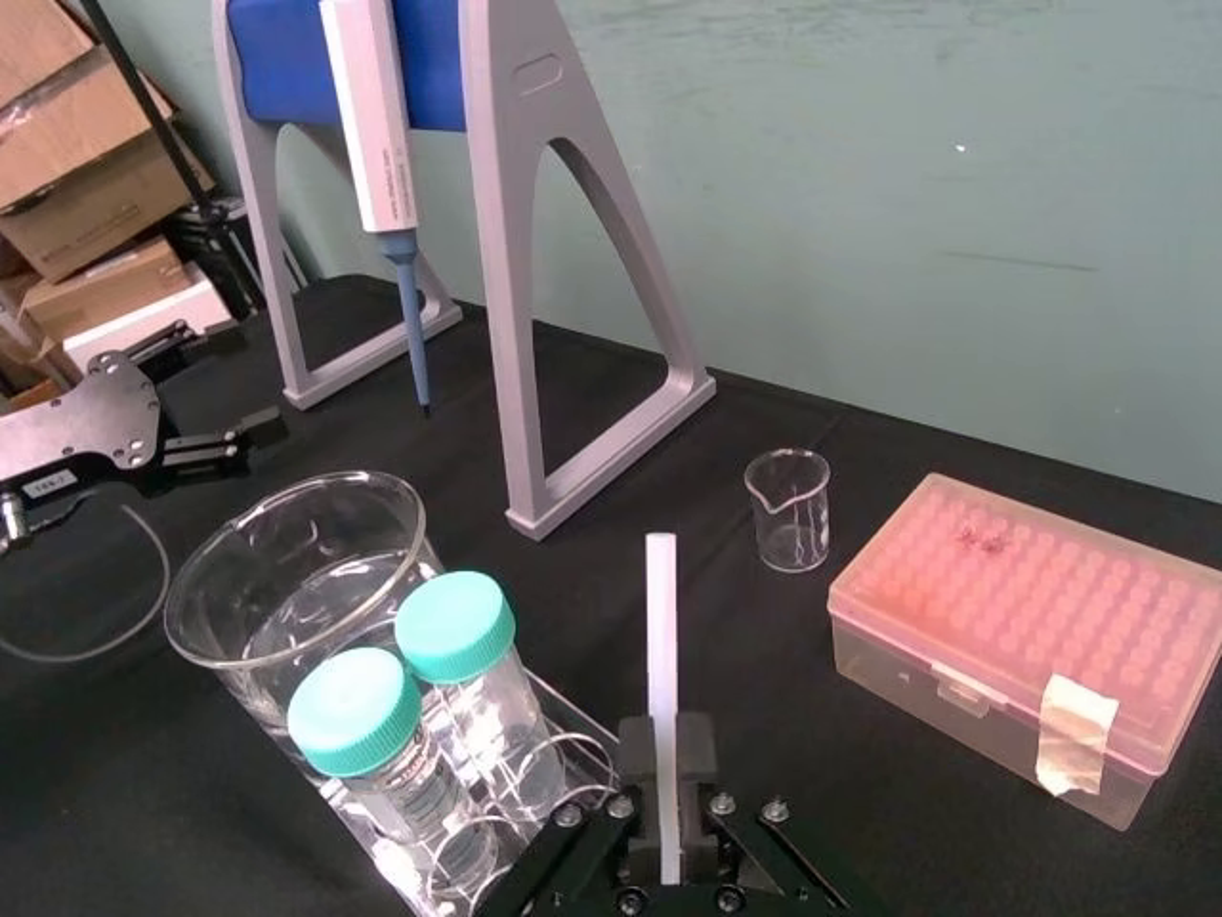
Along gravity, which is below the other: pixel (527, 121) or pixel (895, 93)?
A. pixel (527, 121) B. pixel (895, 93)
B.
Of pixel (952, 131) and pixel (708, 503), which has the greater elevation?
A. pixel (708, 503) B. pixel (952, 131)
B.
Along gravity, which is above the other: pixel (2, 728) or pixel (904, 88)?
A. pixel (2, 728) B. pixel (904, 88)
B.
